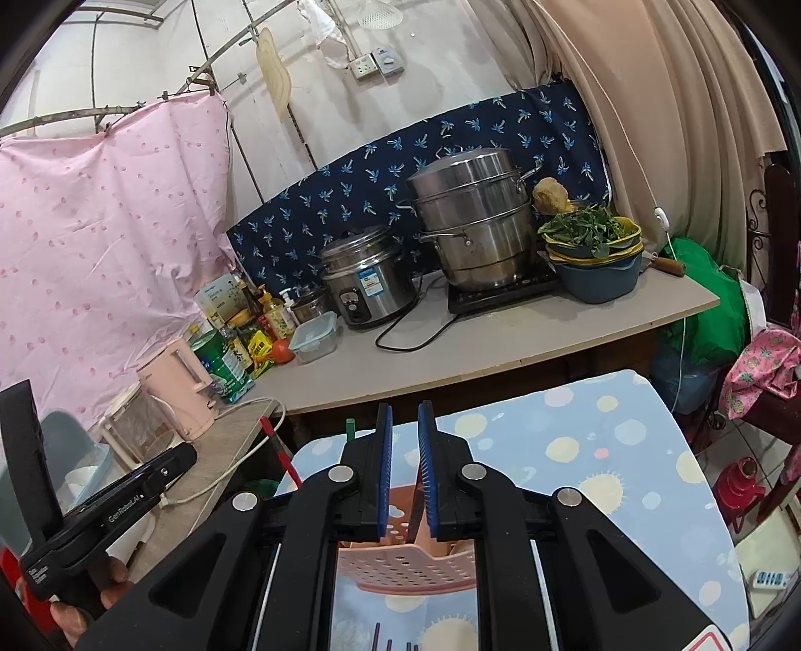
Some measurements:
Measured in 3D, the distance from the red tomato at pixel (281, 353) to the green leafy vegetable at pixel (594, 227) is 0.903m.
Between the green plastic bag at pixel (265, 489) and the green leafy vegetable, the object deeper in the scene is the green plastic bag.
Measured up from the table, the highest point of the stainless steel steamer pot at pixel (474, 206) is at 0.341m.
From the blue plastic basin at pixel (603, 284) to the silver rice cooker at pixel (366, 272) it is 0.589m.
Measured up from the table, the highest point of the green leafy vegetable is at 0.198m.
